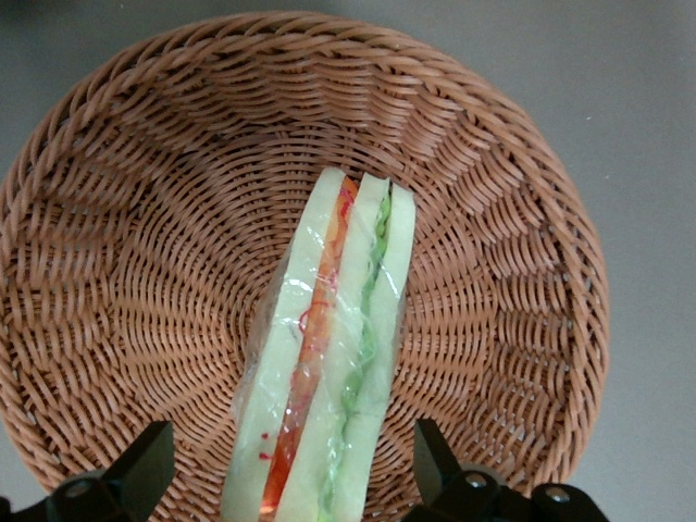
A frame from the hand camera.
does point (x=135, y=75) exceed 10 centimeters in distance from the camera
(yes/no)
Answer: yes
